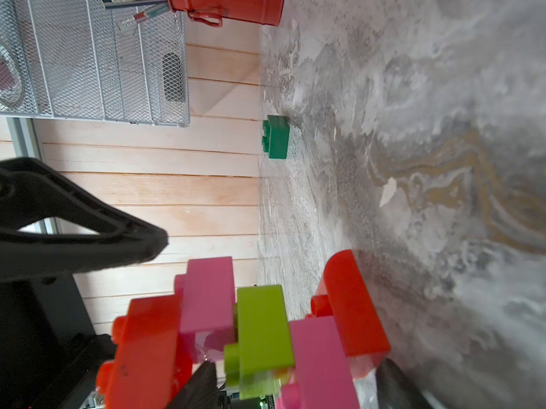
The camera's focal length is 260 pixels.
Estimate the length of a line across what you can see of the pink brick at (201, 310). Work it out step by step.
Real span ≈ 1.9 cm
Edge pixels: (181, 312), (233, 308)
Span in pixels = √((233 − 181)² + (312 − 308)²) = 52 px
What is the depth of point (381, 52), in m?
0.10
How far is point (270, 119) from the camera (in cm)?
26.6
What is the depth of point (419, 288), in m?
0.09
